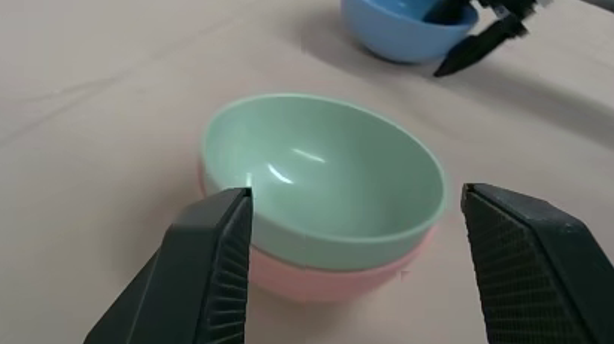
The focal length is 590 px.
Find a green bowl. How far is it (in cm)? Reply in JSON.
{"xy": [346, 188], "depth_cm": 35.6}
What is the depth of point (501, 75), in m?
0.561
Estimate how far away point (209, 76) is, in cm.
47.6
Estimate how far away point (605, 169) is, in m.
0.474
